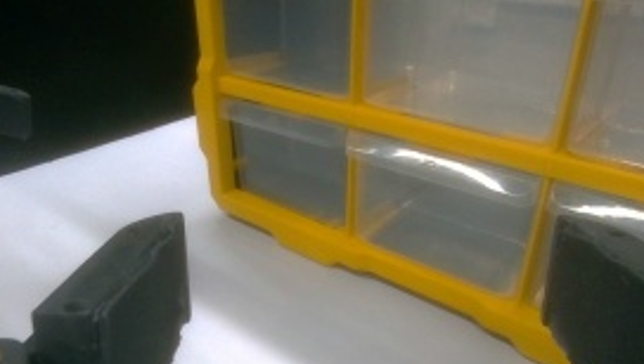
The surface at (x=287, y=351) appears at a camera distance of 11.6 in.
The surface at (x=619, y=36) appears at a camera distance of 8.8 in.
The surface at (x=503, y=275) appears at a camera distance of 11.7 in.
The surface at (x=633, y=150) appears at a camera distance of 9.2 in.
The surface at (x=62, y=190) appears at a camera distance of 18.8 in.
